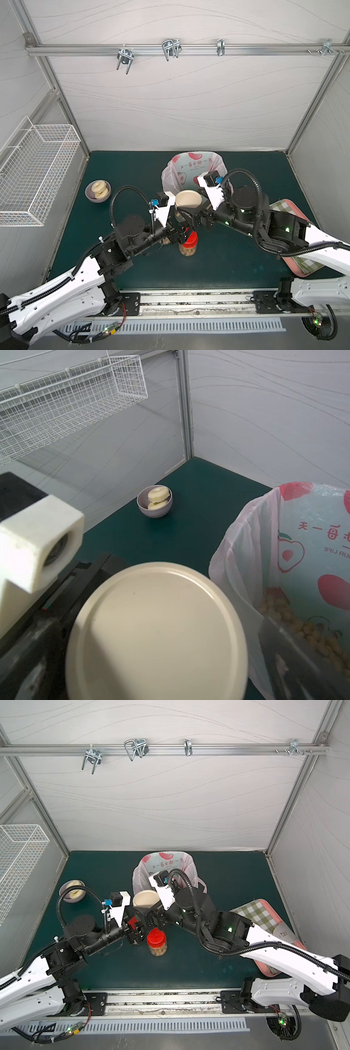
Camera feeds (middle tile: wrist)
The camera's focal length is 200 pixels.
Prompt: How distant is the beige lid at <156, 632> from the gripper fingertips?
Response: 0.005 meters.

